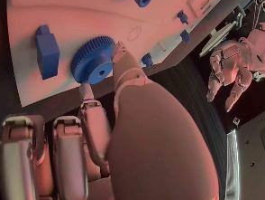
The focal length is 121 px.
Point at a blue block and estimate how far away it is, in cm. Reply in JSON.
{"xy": [46, 51], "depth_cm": 6.4}
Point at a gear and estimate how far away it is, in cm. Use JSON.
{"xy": [93, 60], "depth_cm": 12.4}
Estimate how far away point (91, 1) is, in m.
0.067
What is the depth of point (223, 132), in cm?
193.7
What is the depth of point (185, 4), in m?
0.152
